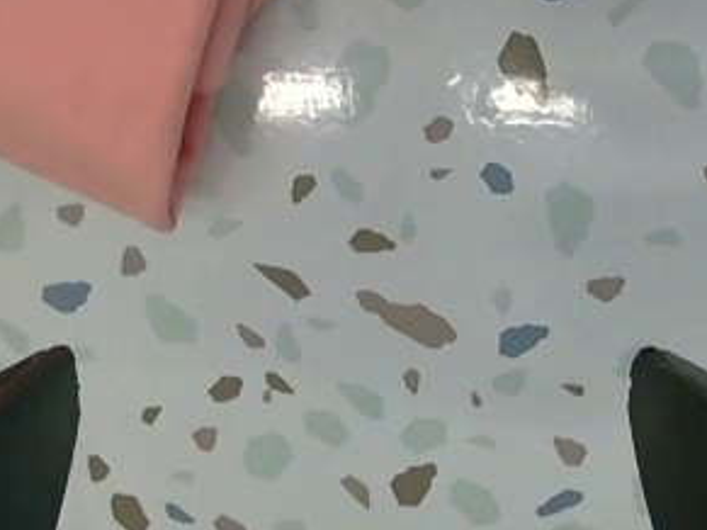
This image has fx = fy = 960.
[request] the camera and the spot at pixel [433, 171] more than 20 cm apart?
[reply] yes
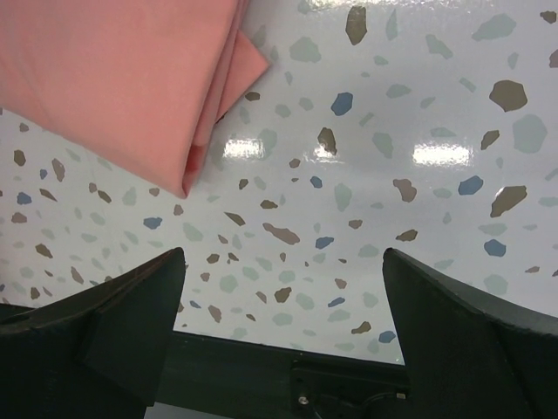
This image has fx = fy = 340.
[request] the camera and the spot at pixel [180, 55] more than 40 cm apart?
[reply] no
